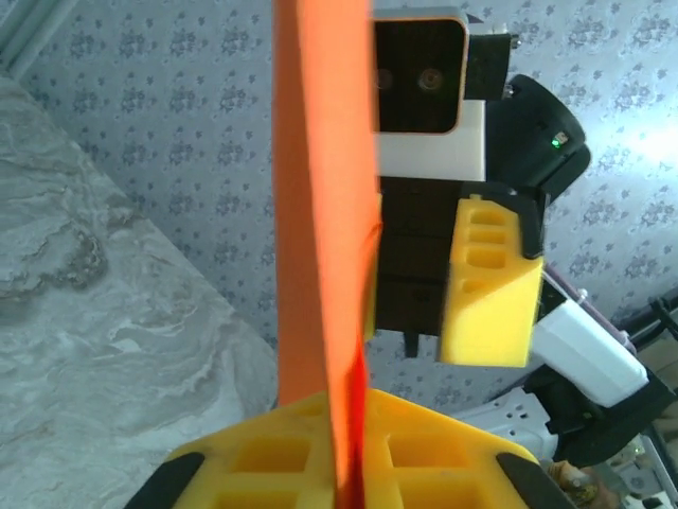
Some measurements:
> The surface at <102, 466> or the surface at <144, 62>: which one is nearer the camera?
The nearer one is the surface at <102, 466>.
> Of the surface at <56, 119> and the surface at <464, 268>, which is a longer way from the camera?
The surface at <56, 119> is the more distant one.
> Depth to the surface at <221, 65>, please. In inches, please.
Close to 26.0 inches.
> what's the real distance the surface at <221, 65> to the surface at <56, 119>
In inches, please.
The distance is about 12.4 inches.
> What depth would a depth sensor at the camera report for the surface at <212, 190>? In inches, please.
Around 28.1 inches.
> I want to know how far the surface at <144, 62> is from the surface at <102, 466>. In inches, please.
Straight line: 23.6 inches.
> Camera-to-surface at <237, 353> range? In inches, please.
It's about 25.1 inches away.
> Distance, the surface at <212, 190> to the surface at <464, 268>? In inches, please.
Estimated: 26.1 inches.
